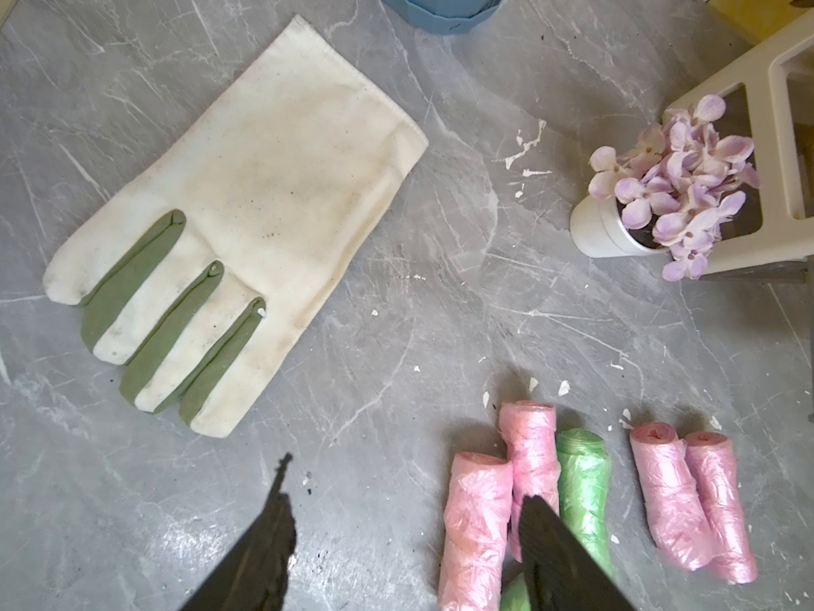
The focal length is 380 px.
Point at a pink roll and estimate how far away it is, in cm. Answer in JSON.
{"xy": [479, 494], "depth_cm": 24.8}
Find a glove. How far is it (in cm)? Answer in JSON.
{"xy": [203, 268], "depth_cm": 23.8}
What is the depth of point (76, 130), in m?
0.237
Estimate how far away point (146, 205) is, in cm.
23.3
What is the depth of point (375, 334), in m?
0.274
